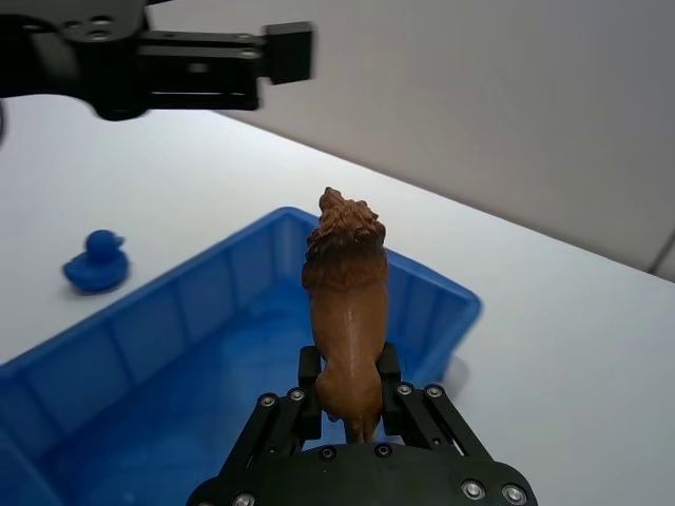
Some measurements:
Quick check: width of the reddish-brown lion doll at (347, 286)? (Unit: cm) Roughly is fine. Around 3 cm, I'd say.
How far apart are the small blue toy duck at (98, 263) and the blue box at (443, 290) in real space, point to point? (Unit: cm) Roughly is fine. I get 29 cm.
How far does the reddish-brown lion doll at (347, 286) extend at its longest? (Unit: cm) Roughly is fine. About 9 cm, I think.
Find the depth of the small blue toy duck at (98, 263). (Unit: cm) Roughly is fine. Roughly 36 cm from the viewpoint.
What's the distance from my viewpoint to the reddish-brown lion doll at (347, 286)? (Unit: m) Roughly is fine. 0.16 m.
